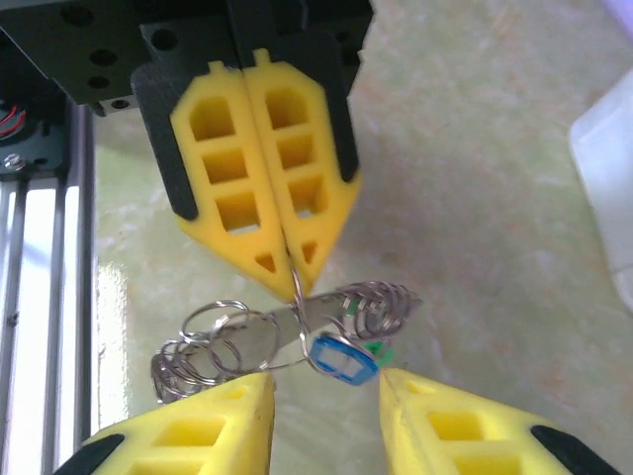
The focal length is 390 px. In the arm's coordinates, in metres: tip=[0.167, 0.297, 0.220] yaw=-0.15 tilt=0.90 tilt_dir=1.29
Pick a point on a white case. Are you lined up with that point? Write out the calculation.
White case: pixel (608, 178)
Where the gripper would land if lowered vertically: (282, 415)
Gap right in the image ≈ 0.320 m
Gap up in the image ≈ 0.209 m
Image right, in the arm's axes = (cos(yaw), sin(yaw)) = (cos(-0.15), sin(-0.15)) = (0.989, -0.149)
Image up, in the arm's axes = (-sin(yaw), cos(yaw)) = (0.149, 0.989)
Move = gap right · image right + gap up · image up = 0.320 · (0.989, -0.149) + 0.209 · (0.149, 0.989) = (0.348, 0.159) m
Goal = tip + move = (0.167, 0.297) + (0.348, 0.159) = (0.515, 0.456) m
Distance to move = √(0.348² + 0.159²) = 0.383 m
Lined up (within 0.02 m)? 0.383 ≥ 0.02, so no
